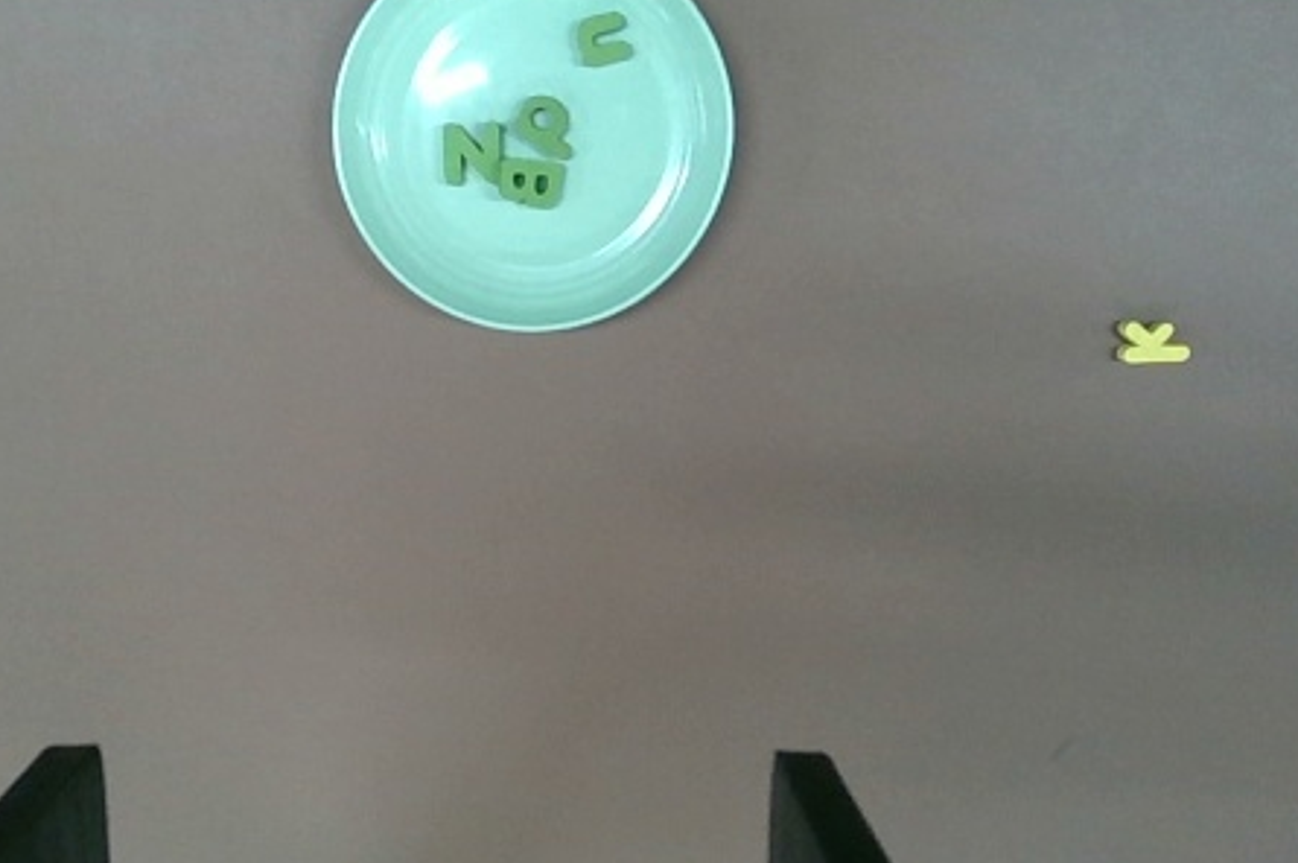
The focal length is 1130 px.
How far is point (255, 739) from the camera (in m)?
0.67
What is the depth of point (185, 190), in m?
0.60
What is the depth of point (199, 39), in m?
0.58
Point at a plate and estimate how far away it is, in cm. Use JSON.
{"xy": [535, 91], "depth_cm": 57.7}
